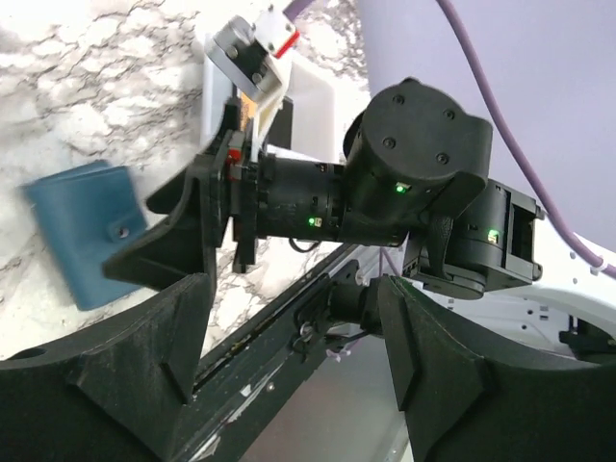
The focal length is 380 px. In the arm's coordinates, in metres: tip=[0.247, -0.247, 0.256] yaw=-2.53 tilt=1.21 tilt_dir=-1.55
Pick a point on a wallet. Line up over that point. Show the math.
Wallet: at (89, 216)
Where the gripper would land: (41, 264)
Offset right in the picture ≈ 0.021 m
Offset up in the picture ≈ 0.037 m
Picture right, in the arm's axes = (cos(yaw), sin(yaw)) = (cos(-2.53), sin(-2.53)) = (-0.819, -0.574)
Picture up, in the arm's axes = (-sin(yaw), cos(yaw)) = (0.574, -0.819)
Move = offset right × picture right + offset up × picture up = 0.021 × (-0.819, -0.574) + 0.037 × (0.574, -0.819) = (0.004, -0.042) m
Goal = tip + move = (0.247, -0.247) + (0.004, -0.042) = (0.251, -0.289) m
Distance to move = √(0.004² + (-0.042)²) = 0.042 m
Lined up before the move (within 0.02 m)? 0.042 ≥ 0.02, so no
